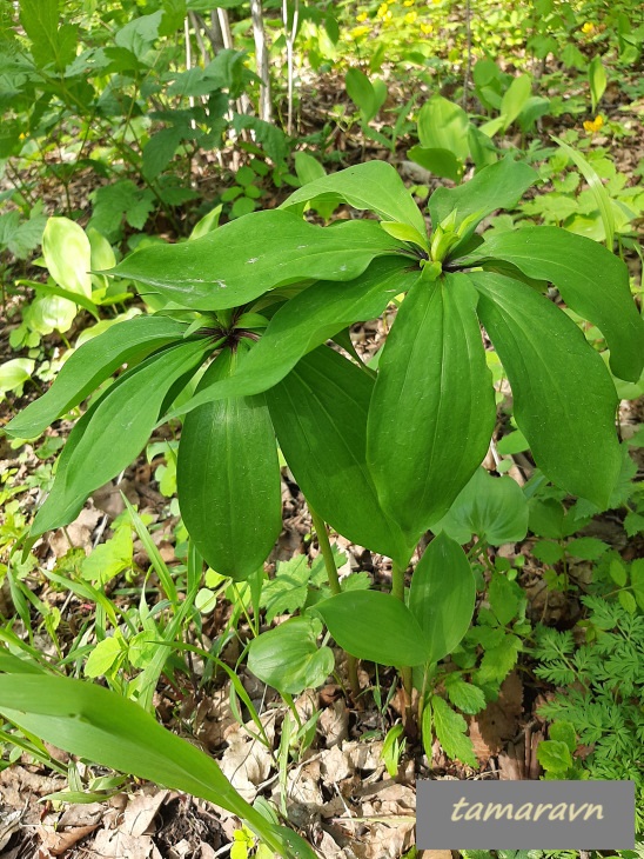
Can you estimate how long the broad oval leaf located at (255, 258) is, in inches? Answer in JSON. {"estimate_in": 5.3}
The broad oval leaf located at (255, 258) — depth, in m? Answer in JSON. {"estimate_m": 0.387}
